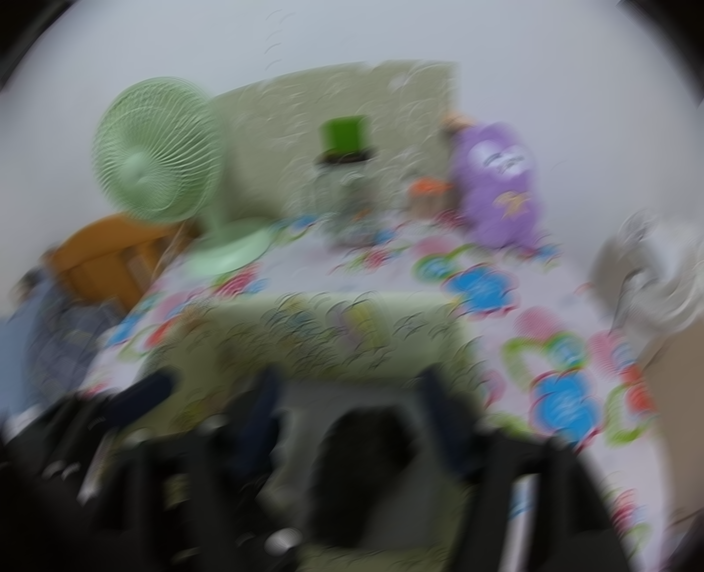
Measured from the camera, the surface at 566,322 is 23.8 centimeters away.
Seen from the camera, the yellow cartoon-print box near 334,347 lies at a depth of 18.1 centimeters.
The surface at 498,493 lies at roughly 4.5 centimeters from the camera.
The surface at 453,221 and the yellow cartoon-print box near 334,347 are 36.1 centimeters apart.
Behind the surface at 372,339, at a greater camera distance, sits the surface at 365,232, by 19.9 centimeters.
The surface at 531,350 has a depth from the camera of 22.2 centimeters.
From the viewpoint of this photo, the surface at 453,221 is 43.4 centimeters away.
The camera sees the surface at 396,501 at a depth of 14.2 centimeters.
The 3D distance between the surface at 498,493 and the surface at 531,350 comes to 22.8 centimeters.
